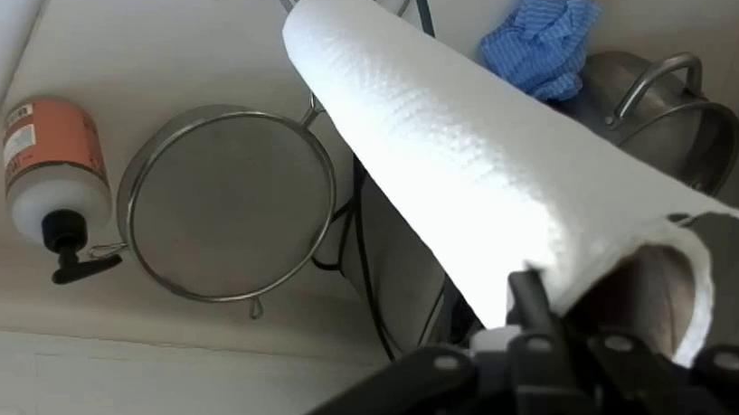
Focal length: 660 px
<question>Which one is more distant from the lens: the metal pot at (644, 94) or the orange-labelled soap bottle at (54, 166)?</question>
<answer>Probably the metal pot.</answer>
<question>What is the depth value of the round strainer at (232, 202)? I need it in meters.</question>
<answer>About 0.67 m from the camera.</answer>
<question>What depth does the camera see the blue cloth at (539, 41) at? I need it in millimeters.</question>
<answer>It's about 655 mm away.</answer>
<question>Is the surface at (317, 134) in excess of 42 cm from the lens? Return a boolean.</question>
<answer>true</answer>
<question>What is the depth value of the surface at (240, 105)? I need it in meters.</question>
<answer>It's about 0.62 m away.</answer>
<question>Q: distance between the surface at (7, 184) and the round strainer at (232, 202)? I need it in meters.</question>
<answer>approx 0.22 m</answer>
